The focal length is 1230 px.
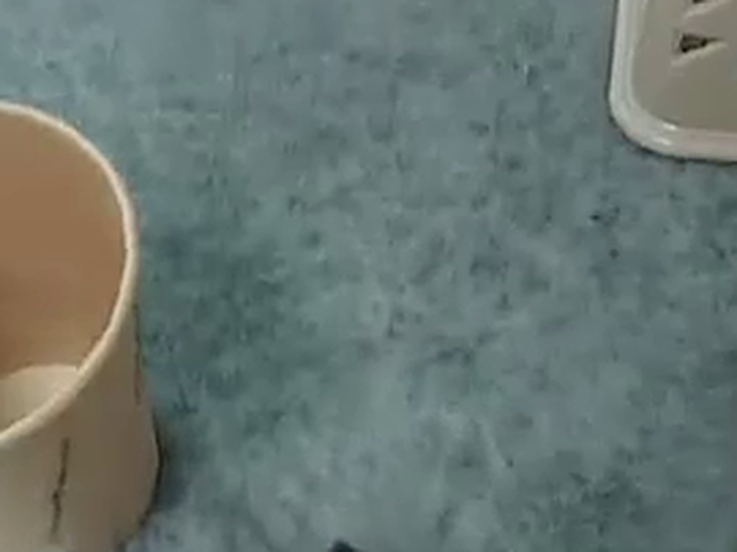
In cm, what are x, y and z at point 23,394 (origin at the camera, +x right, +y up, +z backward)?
(-7.8, -2.7, -27.3)

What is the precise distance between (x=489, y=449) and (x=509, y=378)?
0.056 feet

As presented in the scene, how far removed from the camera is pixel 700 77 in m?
0.30

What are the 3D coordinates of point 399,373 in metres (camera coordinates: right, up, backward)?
(0.007, -0.021, -0.273)

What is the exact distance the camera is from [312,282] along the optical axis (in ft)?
0.94

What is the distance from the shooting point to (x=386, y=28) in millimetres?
323

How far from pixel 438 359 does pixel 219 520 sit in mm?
60

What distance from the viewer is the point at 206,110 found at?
31.2cm

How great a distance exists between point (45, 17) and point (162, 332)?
104 millimetres

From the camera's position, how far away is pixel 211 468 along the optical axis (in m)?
0.26

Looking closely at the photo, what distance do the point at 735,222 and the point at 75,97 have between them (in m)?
0.16

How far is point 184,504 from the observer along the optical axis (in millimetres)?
260

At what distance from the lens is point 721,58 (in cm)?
29.5

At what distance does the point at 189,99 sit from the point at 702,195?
12.5 centimetres

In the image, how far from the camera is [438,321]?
279mm

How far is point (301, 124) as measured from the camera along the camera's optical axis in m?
0.31

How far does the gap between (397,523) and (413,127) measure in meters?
0.10

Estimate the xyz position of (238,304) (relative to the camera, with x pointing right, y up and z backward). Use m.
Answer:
(-0.030, -0.006, -0.283)
